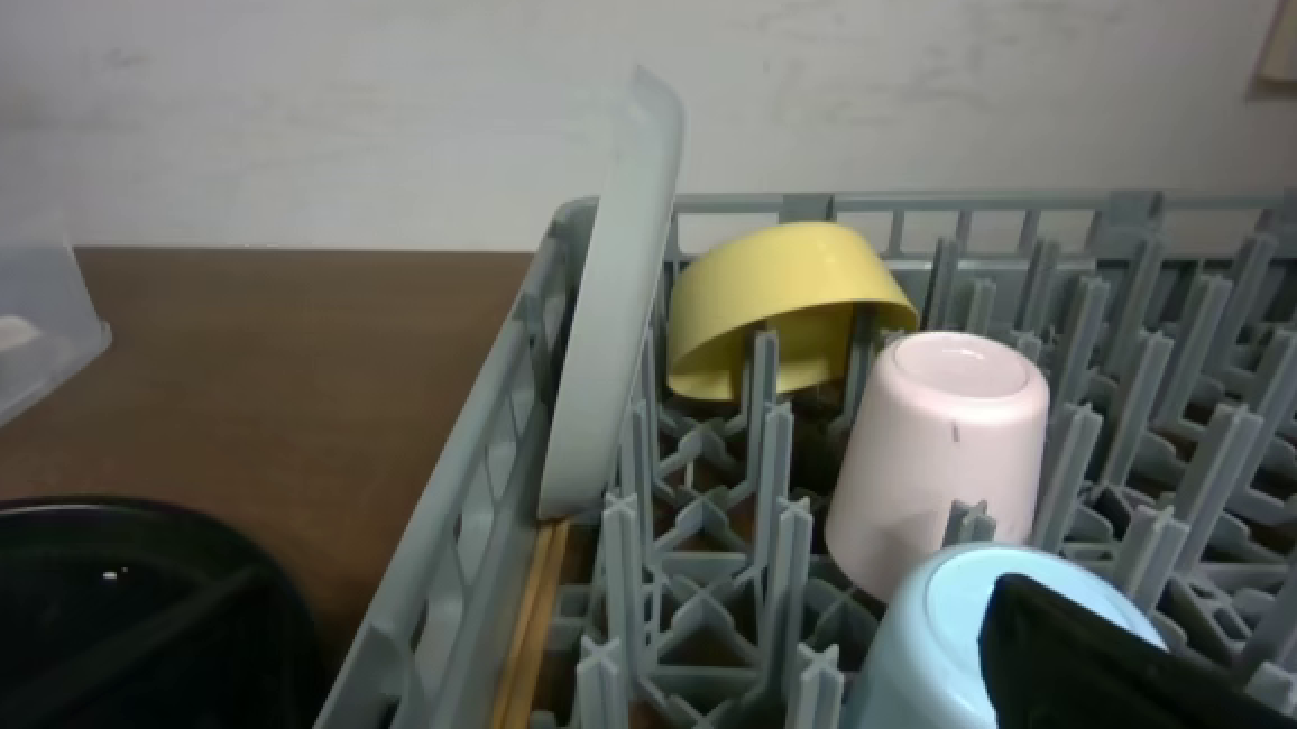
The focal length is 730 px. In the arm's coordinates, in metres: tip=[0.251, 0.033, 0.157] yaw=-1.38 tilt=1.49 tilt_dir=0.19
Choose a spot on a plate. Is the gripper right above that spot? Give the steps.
Plate: at (602, 297)
Going straight down, the gripper lands: below the picture
Offset right in the picture ≈ -0.010 m
Offset up in the picture ≈ 0.129 m
Picture right, in the arm's axes = (cos(yaw), sin(yaw)) = (cos(-1.38), sin(-1.38)) = (0.190, -0.982)
Picture up, in the arm's axes = (-sin(yaw), cos(yaw)) = (0.982, 0.190)
Move = offset right × picture right + offset up × picture up = -0.010 × (0.190, -0.982) + 0.129 × (0.982, 0.190) = (0.125, 0.034) m
Goal = tip + move = (0.251, 0.033) + (0.125, 0.034) = (0.376, 0.067) m
Distance to move = √(0.125² + 0.034²) = 0.130 m
Lined up (within 0.02 m)? 0.130 ≥ 0.02, so no
